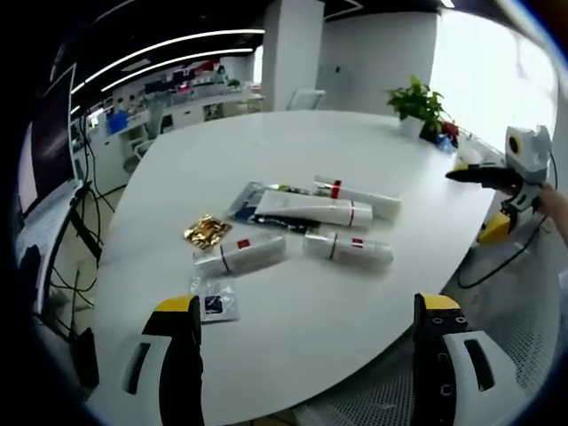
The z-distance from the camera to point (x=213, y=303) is 18.7 cm.
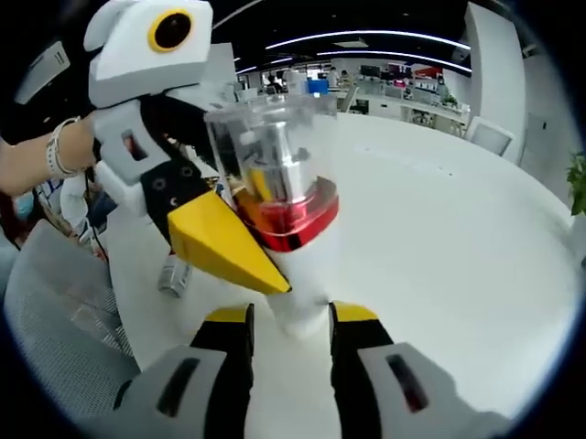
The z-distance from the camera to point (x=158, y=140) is 7.0 cm.
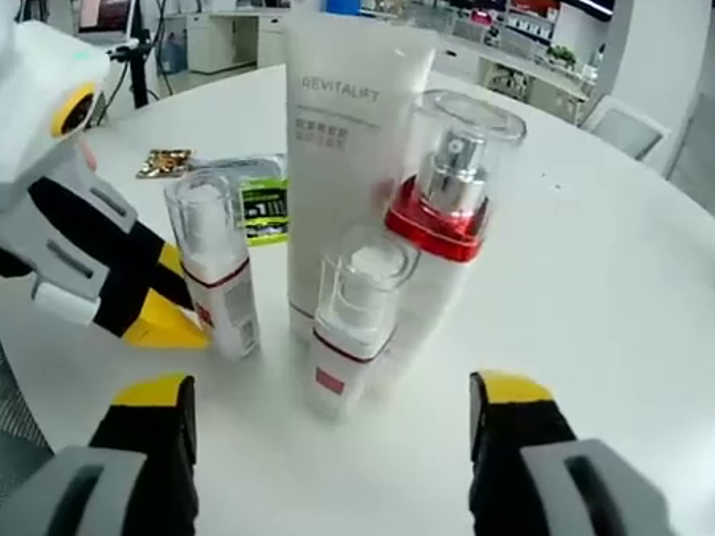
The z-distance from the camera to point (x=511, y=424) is 7.8 cm.
